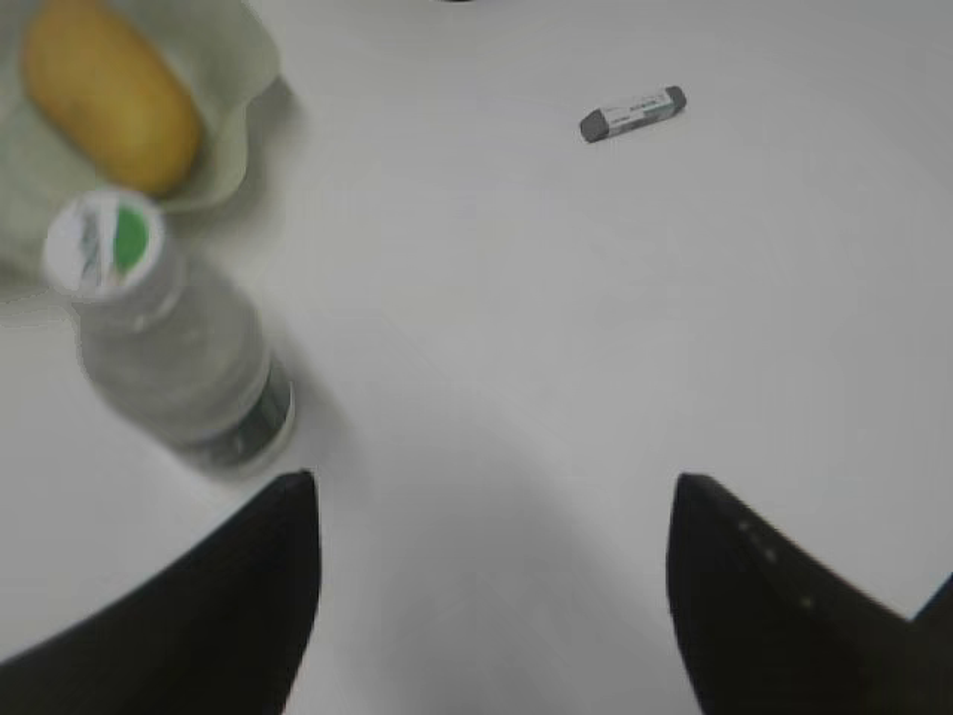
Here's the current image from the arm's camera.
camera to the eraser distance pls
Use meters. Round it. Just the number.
0.42
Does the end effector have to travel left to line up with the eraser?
No.
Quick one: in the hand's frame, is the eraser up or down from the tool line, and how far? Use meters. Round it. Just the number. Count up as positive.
0.04
